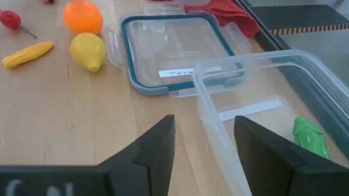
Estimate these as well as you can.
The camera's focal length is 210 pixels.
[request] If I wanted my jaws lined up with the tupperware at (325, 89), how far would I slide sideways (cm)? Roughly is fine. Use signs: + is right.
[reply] +16
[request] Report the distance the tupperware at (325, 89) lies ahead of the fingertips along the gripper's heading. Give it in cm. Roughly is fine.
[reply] 14
